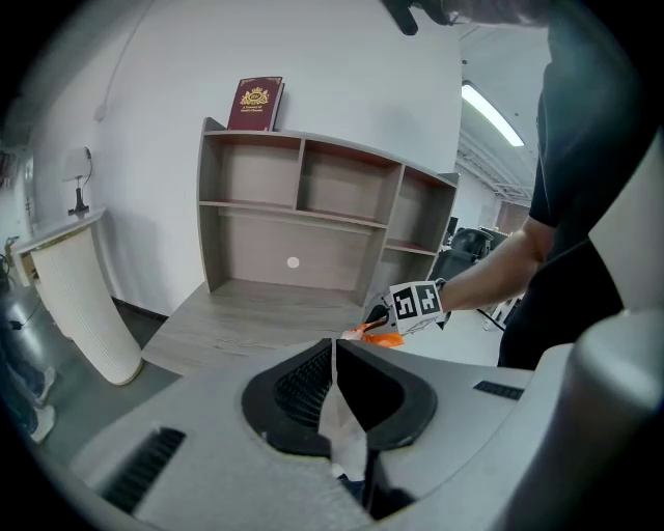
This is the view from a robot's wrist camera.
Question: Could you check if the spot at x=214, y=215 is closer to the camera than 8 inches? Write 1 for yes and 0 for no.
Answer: 0

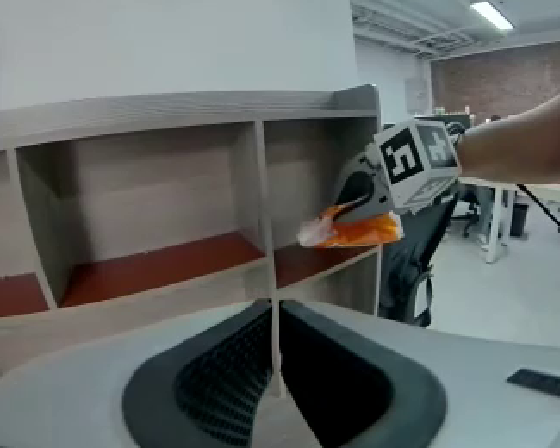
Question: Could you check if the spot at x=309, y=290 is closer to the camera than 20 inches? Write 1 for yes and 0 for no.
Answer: 0

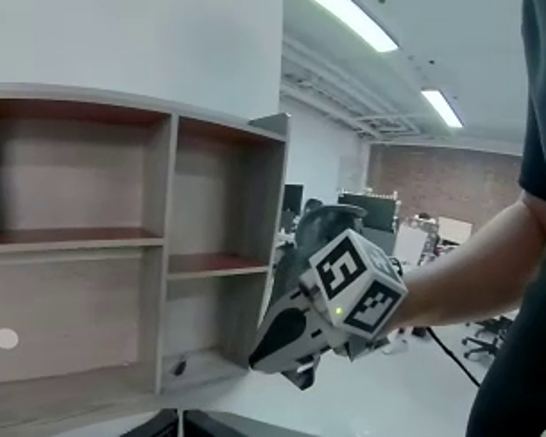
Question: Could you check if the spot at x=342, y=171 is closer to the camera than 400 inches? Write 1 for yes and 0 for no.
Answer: 1

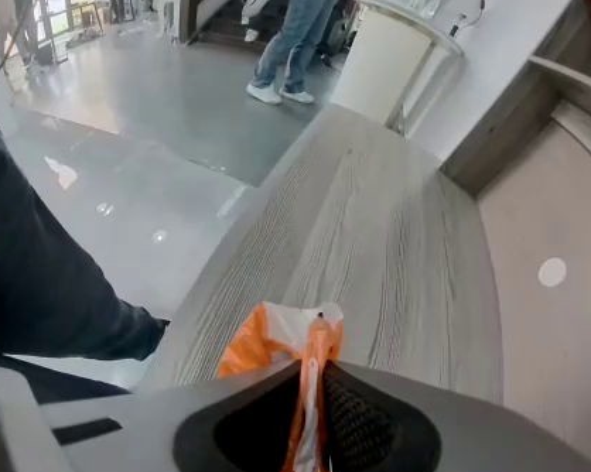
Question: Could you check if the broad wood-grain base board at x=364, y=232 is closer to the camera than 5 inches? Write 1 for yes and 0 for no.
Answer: 0

